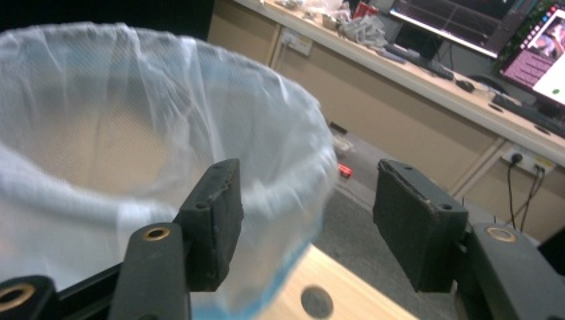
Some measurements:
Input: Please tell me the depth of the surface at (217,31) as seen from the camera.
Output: about 5.4 ft
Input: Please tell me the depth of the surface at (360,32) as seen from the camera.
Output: about 4.4 ft
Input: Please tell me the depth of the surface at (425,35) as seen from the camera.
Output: about 4.8 ft
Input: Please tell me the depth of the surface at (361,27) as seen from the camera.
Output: about 4.4 ft
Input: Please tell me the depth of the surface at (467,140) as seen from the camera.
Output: about 4.1 ft
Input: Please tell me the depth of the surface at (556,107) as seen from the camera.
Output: about 4.2 ft
